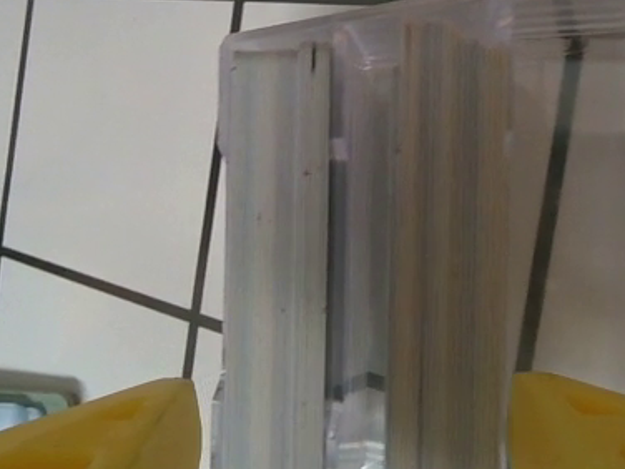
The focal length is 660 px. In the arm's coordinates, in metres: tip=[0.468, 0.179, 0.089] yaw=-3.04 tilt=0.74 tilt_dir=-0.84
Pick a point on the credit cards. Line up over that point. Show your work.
Credit cards: at (456, 261)
Spot straight below the gripper: (371, 401)
Offset right in the image ≈ 0.011 m
Offset up in the image ≈ 0.021 m
Image right, in the arm's axes = (cos(yaw), sin(yaw)) = (cos(-3.04), sin(-3.04)) = (-0.995, -0.101)
Image up, in the arm's axes = (-sin(yaw), cos(yaw)) = (0.101, -0.995)
Move = offset right * image right + offset up * image up = 0.011 * (-0.995, -0.101) + 0.021 * (0.101, -0.995) = (-0.009, -0.022) m
Goal = tip + move = (0.468, 0.179) + (-0.009, -0.022) = (0.459, 0.157) m
Distance to move = sqrt((-0.009)^2 + (-0.022)^2) = 0.024 m
Lined up to begin with (within 0.02 m)? 0.024 >= 0.02, so no
